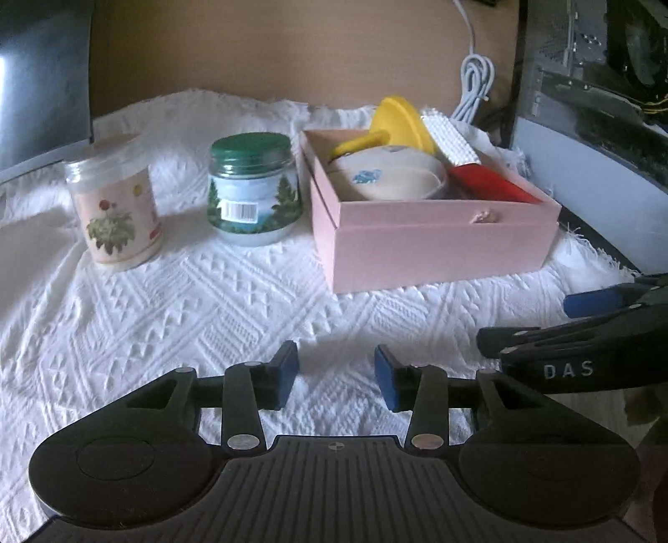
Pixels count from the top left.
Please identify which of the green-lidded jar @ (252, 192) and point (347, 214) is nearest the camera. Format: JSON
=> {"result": "point (347, 214)"}
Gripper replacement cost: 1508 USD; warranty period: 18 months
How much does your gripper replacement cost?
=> The gripper replacement costs 1508 USD.
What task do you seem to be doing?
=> I seem to be picking up or sorting items among the containers and the pink box on the cloth, though nothing is in my gripper yet.
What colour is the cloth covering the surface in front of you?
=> The cloth is white.
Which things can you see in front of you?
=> I can see two jar-like containers, a pink box holding several items including a yellow funnel-like object, a white cloth, a dark screen, a coiled white cable, an open computer case and black gripper parts.
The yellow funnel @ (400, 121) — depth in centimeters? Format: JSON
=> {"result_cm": 27.9}
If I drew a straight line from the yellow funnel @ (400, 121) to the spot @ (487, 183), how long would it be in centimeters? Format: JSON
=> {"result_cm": 10.4}
